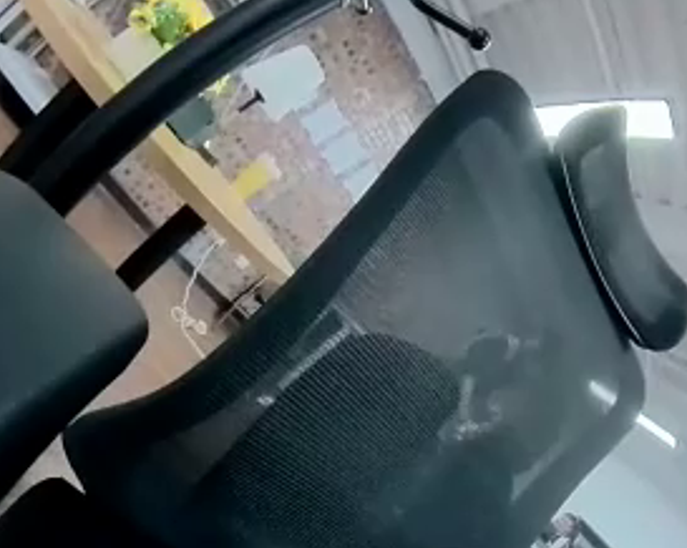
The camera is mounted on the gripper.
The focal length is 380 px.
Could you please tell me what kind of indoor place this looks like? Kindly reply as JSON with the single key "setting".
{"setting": "office"}
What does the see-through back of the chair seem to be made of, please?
Black mesh
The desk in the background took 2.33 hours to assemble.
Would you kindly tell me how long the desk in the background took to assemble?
2.33 hours
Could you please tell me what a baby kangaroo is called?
A joey
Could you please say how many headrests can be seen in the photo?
One headrest
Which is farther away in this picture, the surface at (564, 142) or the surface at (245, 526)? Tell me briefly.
That's the surface at (564, 142).
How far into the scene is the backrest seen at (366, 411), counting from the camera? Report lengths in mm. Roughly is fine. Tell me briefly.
Estimated at 290 mm.
